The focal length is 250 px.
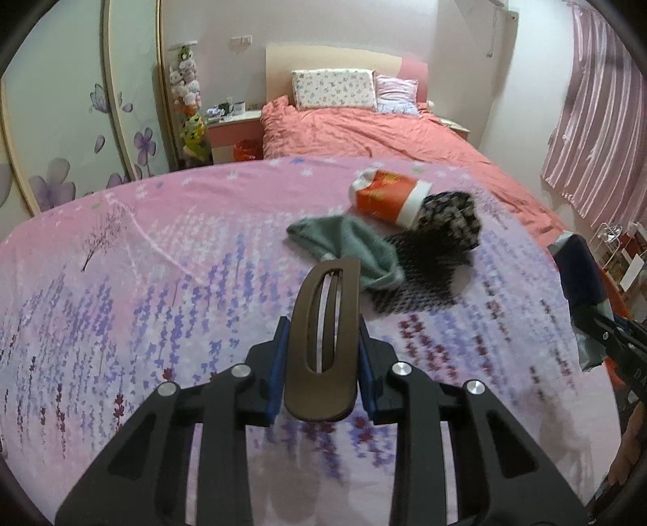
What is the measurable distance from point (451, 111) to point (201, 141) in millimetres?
2468

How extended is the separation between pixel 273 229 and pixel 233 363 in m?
0.140

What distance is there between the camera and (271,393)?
7.0 centimetres

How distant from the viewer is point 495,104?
1.935 metres

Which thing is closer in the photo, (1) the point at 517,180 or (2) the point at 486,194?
(2) the point at 486,194

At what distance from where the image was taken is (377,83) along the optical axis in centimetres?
162.9

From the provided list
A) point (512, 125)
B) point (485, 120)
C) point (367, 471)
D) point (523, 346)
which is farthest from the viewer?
point (485, 120)

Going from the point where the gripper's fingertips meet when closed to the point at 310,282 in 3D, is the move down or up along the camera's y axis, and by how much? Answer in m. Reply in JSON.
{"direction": "up", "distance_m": 0.025}

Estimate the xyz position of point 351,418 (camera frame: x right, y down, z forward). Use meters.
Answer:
(0.018, 0.094, 0.130)

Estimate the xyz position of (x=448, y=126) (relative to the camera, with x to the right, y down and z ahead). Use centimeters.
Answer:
(105.8, -115.5, 165.9)

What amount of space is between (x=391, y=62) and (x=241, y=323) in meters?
2.352

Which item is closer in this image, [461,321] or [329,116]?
[461,321]

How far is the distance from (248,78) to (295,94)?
448 mm

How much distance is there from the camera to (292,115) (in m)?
1.375

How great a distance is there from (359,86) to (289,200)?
1874 mm

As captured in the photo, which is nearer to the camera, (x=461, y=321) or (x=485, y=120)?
(x=461, y=321)

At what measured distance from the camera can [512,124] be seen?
71.62 inches

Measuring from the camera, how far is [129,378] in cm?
12.8

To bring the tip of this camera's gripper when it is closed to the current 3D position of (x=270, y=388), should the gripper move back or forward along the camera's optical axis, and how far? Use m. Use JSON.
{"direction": "back", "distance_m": 0.058}

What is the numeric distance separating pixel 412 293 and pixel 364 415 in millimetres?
107

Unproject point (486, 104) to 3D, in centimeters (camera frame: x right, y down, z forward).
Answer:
(191.5, -187.1, 196.9)

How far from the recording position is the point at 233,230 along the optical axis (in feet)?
0.792

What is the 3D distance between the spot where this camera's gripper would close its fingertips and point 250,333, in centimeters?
6.5

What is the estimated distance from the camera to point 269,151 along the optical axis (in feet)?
3.647

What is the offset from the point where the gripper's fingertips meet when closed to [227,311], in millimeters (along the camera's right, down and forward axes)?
(-72, 1, 47)

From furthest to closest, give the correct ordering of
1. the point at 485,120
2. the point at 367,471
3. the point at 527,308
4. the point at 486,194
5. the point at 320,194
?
the point at 485,120 → the point at 486,194 → the point at 320,194 → the point at 527,308 → the point at 367,471

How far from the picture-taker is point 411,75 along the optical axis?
1.643 metres
